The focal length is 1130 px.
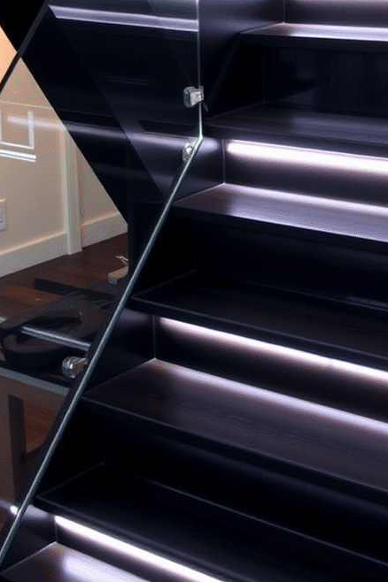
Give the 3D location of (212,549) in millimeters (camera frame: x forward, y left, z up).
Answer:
(2415, -40, -537)

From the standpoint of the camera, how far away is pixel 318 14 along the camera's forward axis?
10.4 feet

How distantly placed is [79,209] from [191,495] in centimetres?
71

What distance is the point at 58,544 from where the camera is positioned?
2651mm

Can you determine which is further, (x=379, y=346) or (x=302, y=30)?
(x=302, y=30)

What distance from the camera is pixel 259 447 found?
2353 millimetres

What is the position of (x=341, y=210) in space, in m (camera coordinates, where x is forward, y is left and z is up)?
(2.70, -0.35, 0.19)

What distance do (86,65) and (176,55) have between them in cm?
43

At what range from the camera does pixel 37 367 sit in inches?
97.8

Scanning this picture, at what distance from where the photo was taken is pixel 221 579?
7.67ft

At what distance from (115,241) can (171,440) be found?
0.50 meters

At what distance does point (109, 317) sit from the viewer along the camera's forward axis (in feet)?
8.82

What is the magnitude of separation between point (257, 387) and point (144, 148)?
634mm

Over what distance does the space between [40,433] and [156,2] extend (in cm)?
105

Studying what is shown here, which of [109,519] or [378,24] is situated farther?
[378,24]

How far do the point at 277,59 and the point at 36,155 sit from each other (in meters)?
1.04

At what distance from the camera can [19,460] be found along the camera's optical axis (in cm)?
251

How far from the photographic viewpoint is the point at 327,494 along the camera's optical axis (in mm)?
2284

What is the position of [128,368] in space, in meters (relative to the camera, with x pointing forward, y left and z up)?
(2.77, 0.15, -0.18)

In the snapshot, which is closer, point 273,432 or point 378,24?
point 273,432

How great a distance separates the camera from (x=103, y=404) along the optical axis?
2590mm
